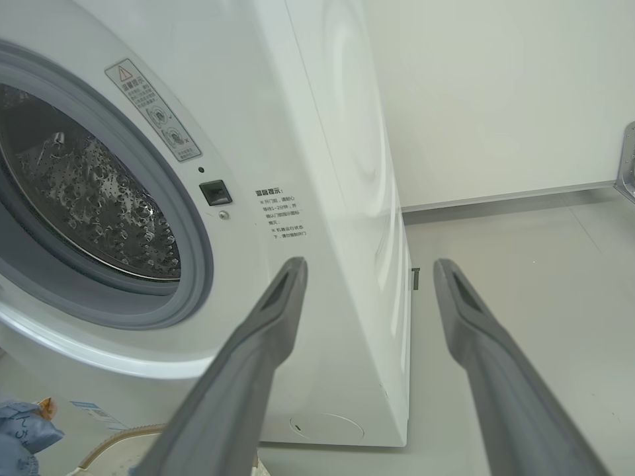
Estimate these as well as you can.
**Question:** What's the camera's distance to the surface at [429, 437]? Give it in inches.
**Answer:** 18.3 inches

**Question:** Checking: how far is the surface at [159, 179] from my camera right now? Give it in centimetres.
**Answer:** 27.1 centimetres

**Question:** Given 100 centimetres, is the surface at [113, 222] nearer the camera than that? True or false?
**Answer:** true

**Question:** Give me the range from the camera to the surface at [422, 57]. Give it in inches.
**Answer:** 26.1 inches

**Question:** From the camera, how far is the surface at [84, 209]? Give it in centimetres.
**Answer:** 57.5 centimetres

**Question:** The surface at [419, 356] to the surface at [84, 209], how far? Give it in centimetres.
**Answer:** 62.4 centimetres

